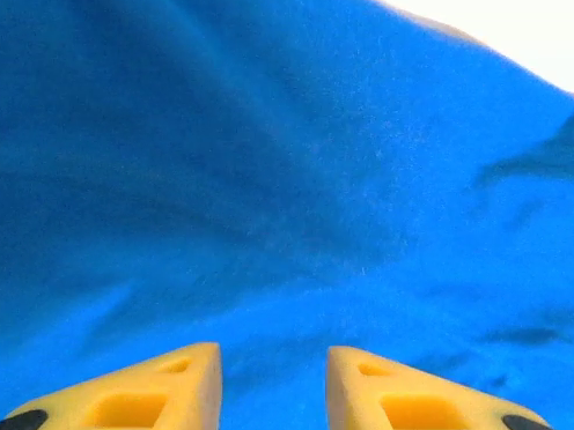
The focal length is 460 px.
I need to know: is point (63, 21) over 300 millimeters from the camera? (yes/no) no
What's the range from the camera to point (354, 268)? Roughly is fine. 161 millimeters
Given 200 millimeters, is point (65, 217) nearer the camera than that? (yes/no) yes
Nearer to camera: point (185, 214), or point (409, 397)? point (409, 397)
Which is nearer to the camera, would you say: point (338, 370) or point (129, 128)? point (338, 370)
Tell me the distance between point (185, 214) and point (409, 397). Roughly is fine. 88 millimeters
